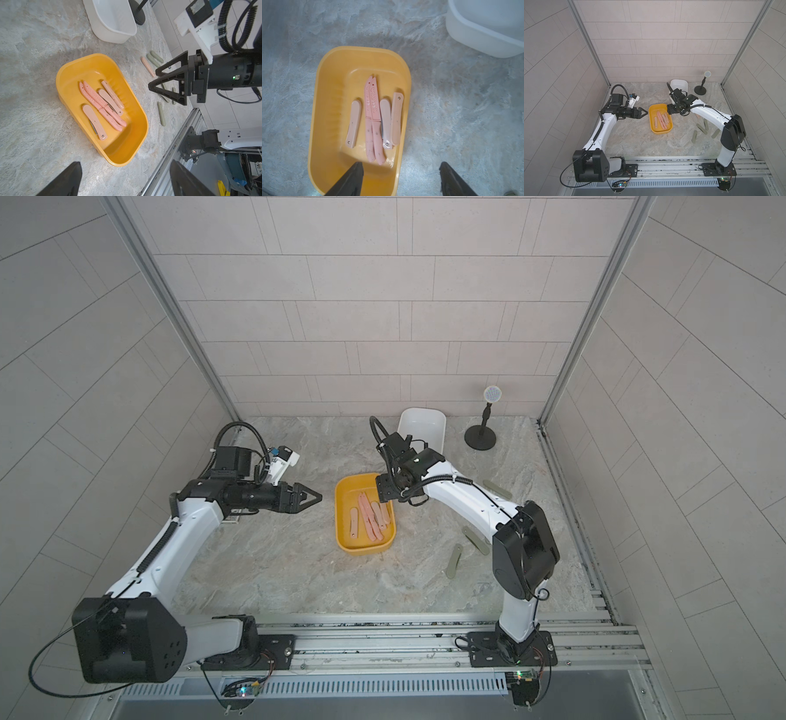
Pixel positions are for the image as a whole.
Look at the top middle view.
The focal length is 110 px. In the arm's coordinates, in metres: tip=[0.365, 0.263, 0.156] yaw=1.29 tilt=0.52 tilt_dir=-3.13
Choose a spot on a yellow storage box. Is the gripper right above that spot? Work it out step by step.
Yellow storage box: pixel (329, 101)
Spot straight below the gripper: (412, 130)
Gap right in the image ≈ -0.165 m
Gap up in the image ≈ 0.055 m
Image right, in the arm's axes = (cos(yaw), sin(yaw)) = (cos(1.29), sin(1.29)) = (0.277, 0.961)
Image up, in the arm's axes = (-sin(yaw), cos(yaw)) = (-0.961, 0.277)
Move = gap right × image right + gap up × image up = -0.165 × (0.277, 0.961) + 0.055 × (-0.961, 0.277) = (-0.099, -0.143) m
Goal = tip + move = (0.365, 0.263) + (-0.099, -0.143) = (0.266, 0.120) m
Distance to move = √((-0.099)² + (-0.143)²) = 0.174 m
Lined up (within 0.02 m)? 0.174 ≥ 0.02, so no
